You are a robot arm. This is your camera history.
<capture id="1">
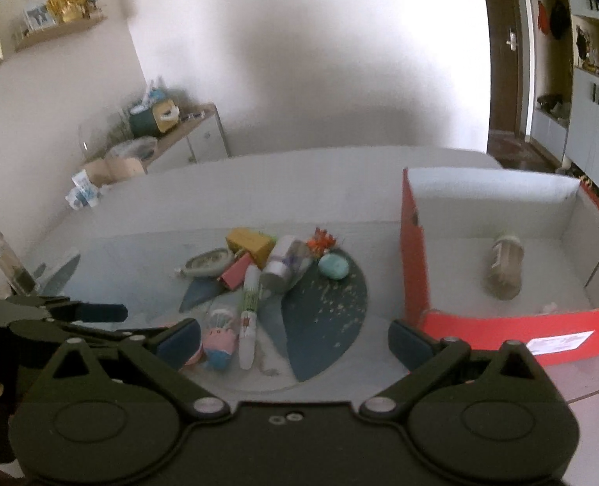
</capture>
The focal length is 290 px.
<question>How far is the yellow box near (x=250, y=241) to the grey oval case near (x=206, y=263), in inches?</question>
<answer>2.9 in</answer>
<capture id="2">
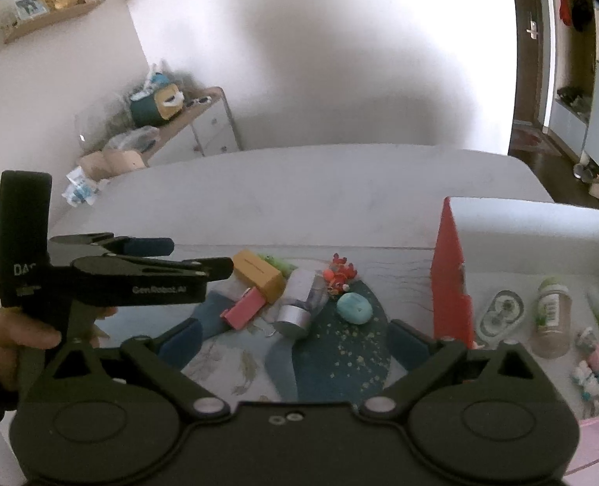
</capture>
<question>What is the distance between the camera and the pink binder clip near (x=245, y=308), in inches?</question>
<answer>11.3 in</answer>
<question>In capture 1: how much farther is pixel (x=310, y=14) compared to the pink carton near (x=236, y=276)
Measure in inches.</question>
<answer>19.9 in</answer>
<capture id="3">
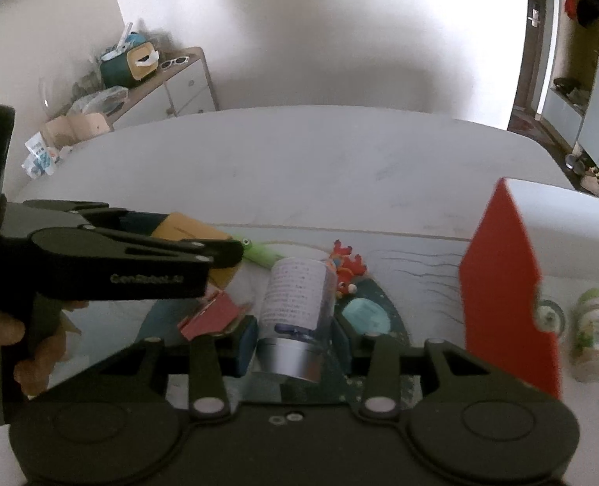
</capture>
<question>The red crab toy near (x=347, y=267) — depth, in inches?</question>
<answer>8.9 in</answer>
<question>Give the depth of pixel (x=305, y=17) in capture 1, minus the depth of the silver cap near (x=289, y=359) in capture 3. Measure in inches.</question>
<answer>29.5 in</answer>
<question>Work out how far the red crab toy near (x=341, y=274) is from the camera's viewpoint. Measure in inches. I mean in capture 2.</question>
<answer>12.1 in</answer>
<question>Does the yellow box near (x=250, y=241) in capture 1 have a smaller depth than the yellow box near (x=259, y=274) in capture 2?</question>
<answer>No</answer>
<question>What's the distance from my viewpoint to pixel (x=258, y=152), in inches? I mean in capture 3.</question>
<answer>15.5 in</answer>
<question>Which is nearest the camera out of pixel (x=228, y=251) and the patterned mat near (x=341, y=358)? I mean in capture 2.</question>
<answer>The patterned mat near (x=341, y=358)</answer>
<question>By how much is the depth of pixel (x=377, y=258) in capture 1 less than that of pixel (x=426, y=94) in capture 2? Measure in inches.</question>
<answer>21.4 in</answer>
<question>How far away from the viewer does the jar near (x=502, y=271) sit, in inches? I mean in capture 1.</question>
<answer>9.8 in</answer>
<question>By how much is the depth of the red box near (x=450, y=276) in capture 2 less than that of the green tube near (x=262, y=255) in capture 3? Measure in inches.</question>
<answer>1.8 in</answer>
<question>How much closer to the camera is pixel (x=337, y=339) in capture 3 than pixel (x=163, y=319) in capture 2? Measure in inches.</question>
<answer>9.0 in</answer>
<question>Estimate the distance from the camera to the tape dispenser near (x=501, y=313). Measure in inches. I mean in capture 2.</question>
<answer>8.8 in</answer>
